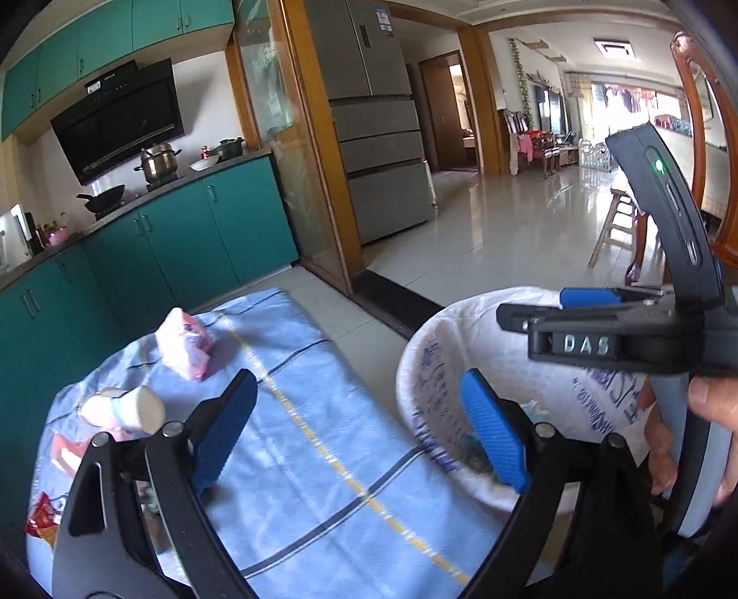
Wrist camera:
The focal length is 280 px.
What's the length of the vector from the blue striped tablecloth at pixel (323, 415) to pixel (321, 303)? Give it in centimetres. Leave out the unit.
118.4
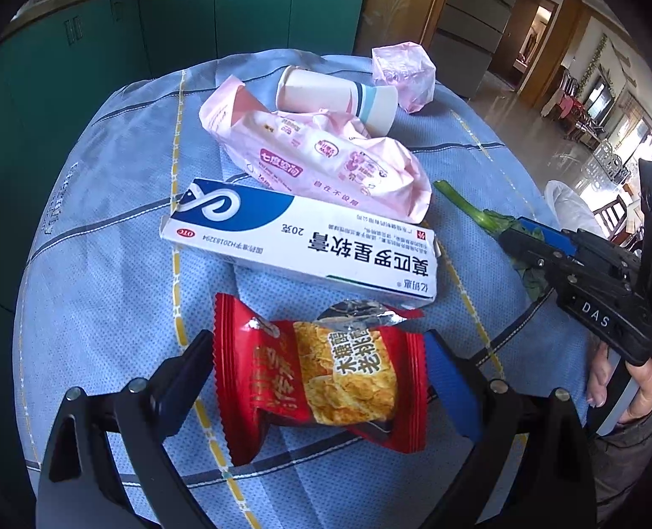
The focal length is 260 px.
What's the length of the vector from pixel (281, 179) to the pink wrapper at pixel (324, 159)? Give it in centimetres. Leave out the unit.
2.4
